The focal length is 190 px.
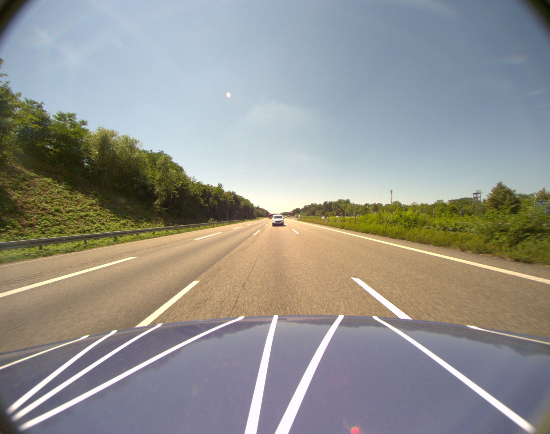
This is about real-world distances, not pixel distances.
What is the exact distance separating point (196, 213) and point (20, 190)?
21123 mm

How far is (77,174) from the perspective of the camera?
20.9 meters

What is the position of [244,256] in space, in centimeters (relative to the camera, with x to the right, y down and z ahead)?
(-135, 157, 816)

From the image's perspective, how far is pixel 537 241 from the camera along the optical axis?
20.2ft

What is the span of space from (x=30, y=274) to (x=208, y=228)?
21.5m

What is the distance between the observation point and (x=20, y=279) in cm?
563

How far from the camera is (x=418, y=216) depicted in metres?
11.5

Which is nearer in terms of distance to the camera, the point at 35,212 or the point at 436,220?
the point at 436,220

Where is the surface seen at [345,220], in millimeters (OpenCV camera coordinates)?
(8463, 101, 23496)

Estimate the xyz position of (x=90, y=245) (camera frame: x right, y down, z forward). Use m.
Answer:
(-10.57, 1.50, 11.03)

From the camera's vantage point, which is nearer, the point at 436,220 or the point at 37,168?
the point at 436,220

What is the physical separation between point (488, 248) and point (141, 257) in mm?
13941

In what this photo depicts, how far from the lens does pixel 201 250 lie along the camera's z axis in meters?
9.85

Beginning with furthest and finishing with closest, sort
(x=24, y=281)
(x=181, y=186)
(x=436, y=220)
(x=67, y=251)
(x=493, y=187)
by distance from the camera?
1. (x=493, y=187)
2. (x=181, y=186)
3. (x=436, y=220)
4. (x=67, y=251)
5. (x=24, y=281)

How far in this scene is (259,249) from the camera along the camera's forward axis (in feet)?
32.3

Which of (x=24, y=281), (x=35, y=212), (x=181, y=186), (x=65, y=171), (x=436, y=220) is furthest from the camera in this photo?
(x=181, y=186)

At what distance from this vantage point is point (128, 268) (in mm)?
6581

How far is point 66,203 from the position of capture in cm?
1582

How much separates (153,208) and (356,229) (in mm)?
25187

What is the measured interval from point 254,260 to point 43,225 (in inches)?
569

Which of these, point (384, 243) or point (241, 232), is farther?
point (241, 232)

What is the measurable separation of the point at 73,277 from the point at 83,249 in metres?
5.81

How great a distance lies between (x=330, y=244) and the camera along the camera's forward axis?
10778 millimetres
